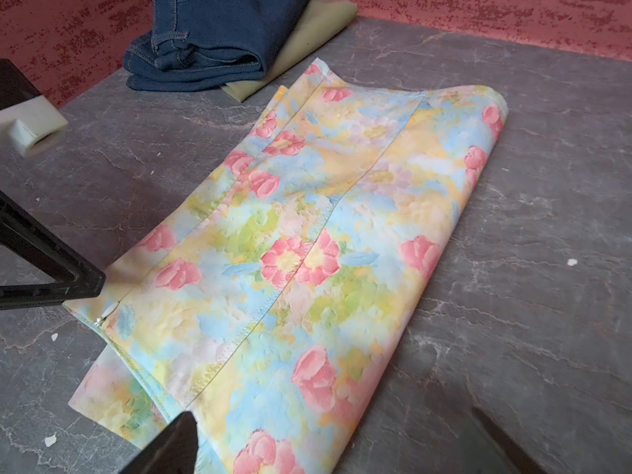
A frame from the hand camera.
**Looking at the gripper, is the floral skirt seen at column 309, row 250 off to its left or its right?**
left

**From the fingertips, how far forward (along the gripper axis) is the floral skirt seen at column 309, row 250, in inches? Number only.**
6.4

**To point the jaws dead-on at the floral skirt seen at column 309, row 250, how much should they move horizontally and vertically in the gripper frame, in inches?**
0.6 to the left / 0.9 down

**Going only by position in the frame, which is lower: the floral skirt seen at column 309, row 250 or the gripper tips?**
the gripper tips

